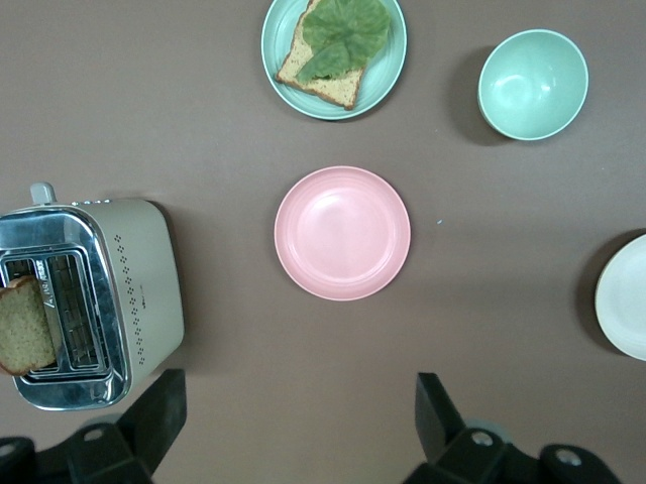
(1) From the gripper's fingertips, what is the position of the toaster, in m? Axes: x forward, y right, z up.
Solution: (0.280, -0.249, 0.049)
